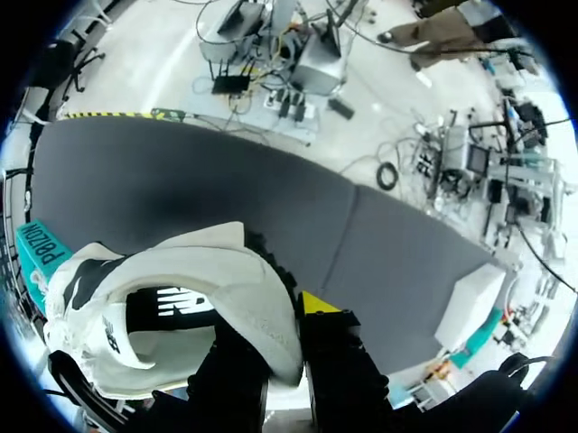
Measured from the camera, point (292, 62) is 75 cm away.
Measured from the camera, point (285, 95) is 84 cm away.
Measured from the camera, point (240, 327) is 7 cm away.
